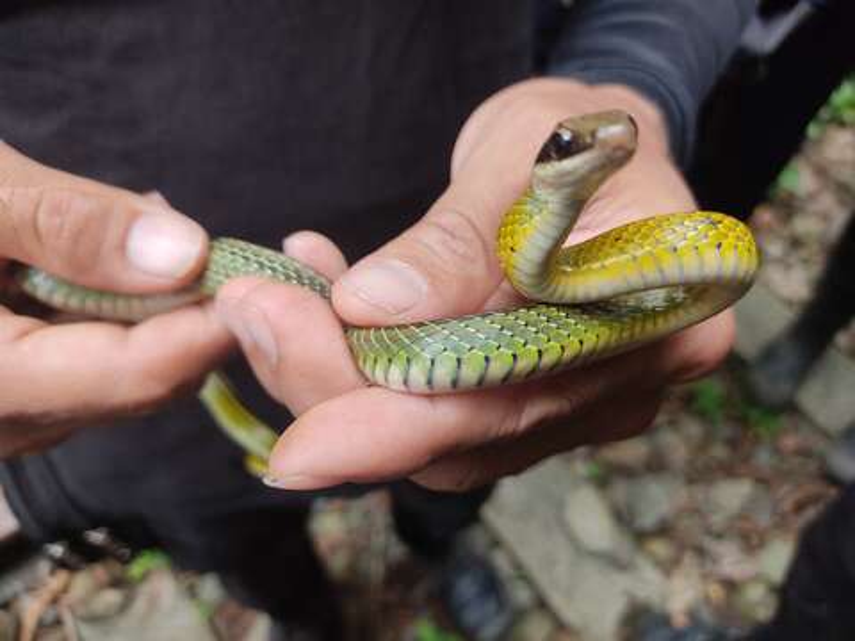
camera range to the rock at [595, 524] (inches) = 50.6
